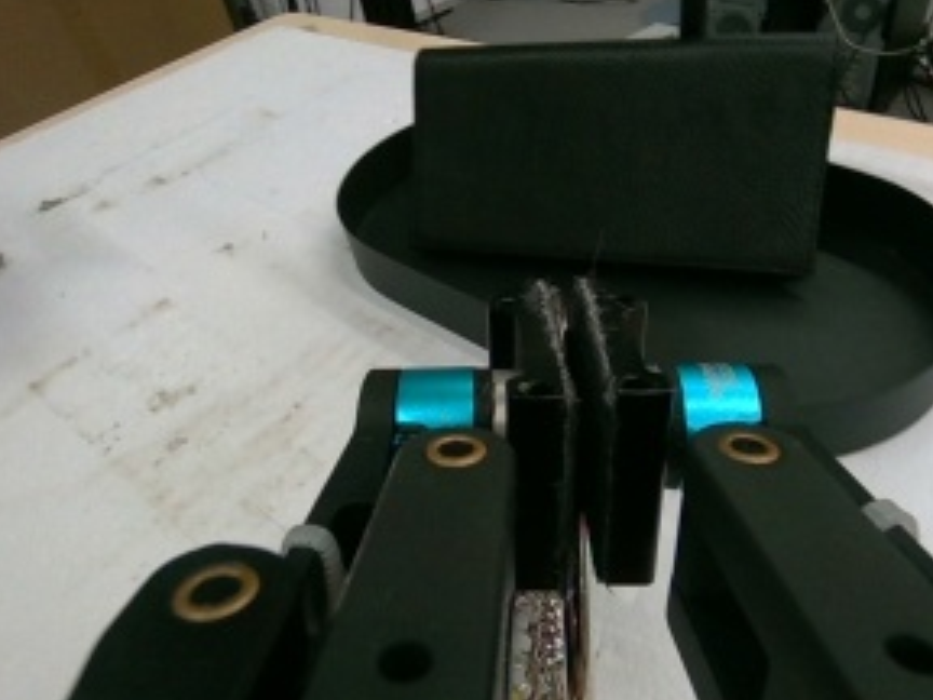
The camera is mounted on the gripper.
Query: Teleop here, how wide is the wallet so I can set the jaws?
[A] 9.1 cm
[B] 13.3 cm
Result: A
